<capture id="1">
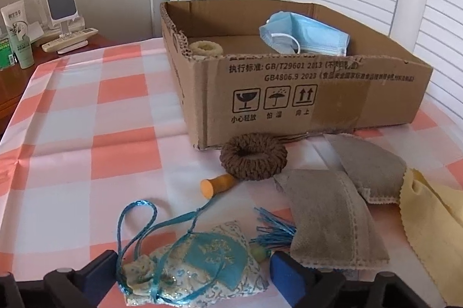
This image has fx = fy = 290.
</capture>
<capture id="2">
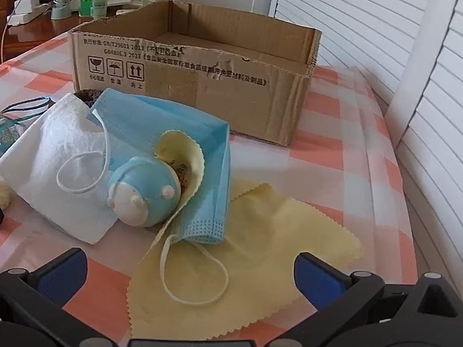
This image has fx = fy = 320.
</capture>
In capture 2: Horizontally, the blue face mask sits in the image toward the left.
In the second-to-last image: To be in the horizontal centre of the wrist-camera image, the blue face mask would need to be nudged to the left.
